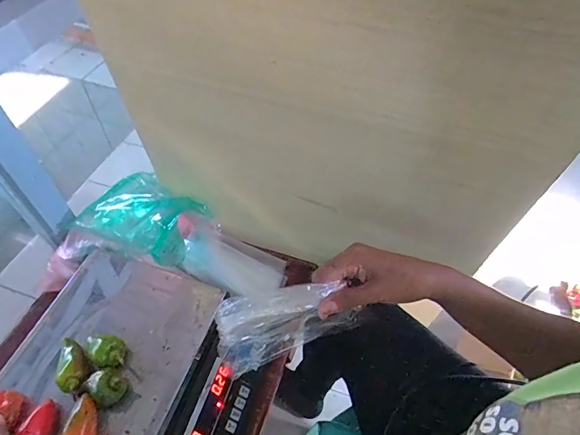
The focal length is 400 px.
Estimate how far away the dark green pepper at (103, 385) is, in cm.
49.0
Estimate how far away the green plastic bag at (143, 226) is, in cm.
68.6
